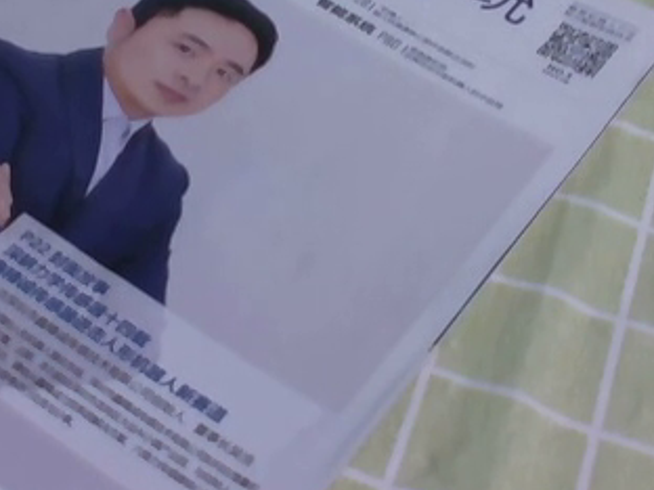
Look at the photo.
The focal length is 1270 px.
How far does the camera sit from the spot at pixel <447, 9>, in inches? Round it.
The camera sees the spot at pixel <447, 9> at a depth of 18 inches.
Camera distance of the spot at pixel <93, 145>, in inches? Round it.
The depth of the spot at pixel <93, 145> is 15 inches.
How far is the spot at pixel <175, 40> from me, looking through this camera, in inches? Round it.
In camera coordinates, the spot at pixel <175, 40> has a depth of 17 inches.
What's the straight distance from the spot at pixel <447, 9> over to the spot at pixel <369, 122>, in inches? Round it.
The real-world distance between the spot at pixel <447, 9> and the spot at pixel <369, 122> is approximately 3 inches.
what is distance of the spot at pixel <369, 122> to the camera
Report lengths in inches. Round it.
The distance between the camera and the spot at pixel <369, 122> comes out to 16 inches.
